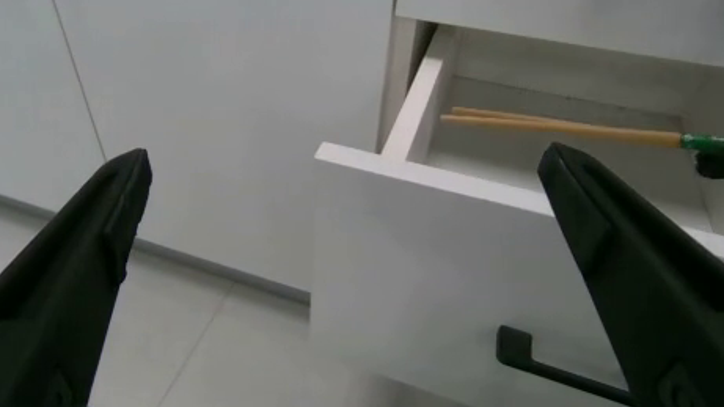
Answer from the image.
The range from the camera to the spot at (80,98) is 0.603 meters.
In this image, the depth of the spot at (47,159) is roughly 0.693 meters.
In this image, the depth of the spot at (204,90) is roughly 0.545 meters.
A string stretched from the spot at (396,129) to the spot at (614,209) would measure 0.294 meters.
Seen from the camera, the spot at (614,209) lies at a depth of 0.110 meters.
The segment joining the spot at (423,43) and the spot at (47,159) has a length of 0.559 meters.
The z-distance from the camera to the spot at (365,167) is 0.284 meters.
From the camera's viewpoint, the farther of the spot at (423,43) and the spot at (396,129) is the spot at (423,43).
